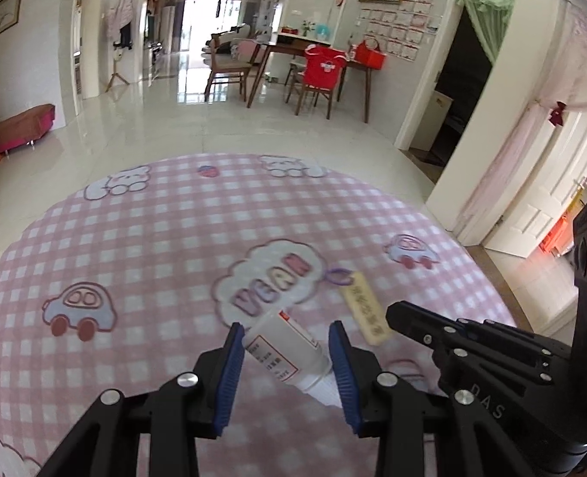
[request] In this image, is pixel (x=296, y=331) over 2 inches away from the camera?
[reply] Yes
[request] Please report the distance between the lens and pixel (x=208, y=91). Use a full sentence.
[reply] The estimated depth of pixel (x=208, y=91) from the camera is 2438 millimetres.
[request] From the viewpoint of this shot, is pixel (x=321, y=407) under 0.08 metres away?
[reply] No
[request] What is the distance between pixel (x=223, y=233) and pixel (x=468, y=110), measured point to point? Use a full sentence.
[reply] The direct distance between pixel (x=223, y=233) and pixel (x=468, y=110) works out to 3169 millimetres.
